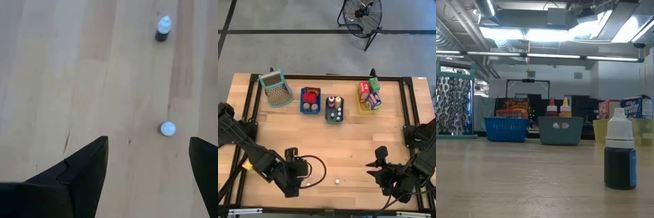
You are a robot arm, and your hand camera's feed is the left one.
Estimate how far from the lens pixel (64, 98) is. 292 millimetres
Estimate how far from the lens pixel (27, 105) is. 296 millimetres
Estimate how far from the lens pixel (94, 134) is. 282 millimetres
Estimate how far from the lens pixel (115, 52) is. 294 millimetres
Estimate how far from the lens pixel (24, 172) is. 285 millimetres
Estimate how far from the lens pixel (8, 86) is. 302 millimetres
